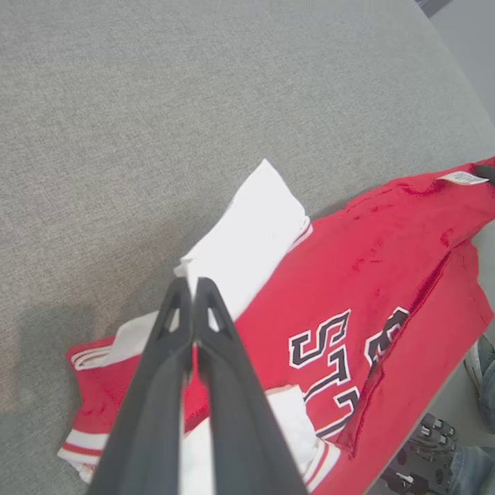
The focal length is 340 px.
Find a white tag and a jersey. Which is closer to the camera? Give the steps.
White tag: at (462, 177), depth ≈ 31.5 cm
Jersey: at (370, 296), depth ≈ 27.8 cm
Comparison: 27.8 < 31.5
Closer to the camera: jersey
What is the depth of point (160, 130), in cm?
25.2
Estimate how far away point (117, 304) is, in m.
0.20
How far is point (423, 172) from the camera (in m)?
0.39
